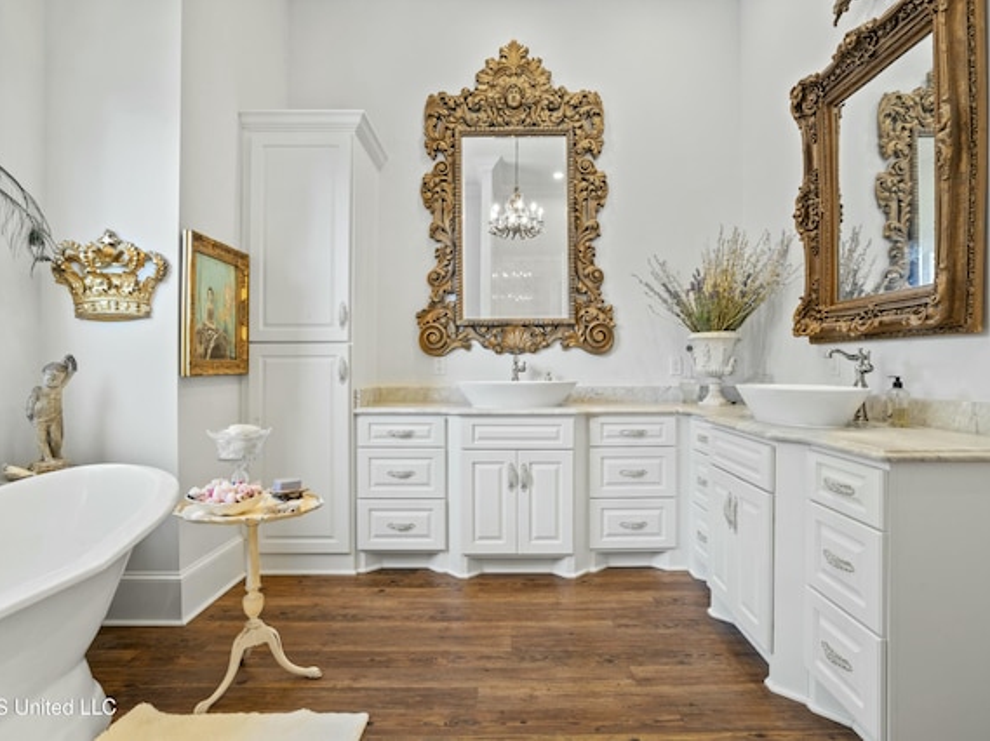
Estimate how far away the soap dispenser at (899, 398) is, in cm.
208.6
